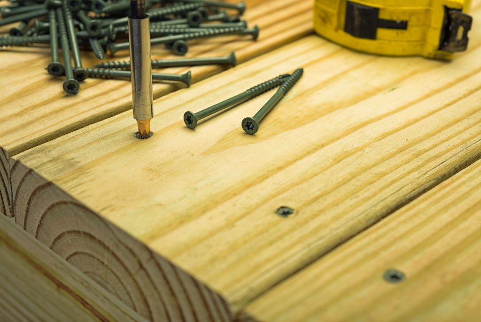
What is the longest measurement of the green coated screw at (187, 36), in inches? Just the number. 2.9
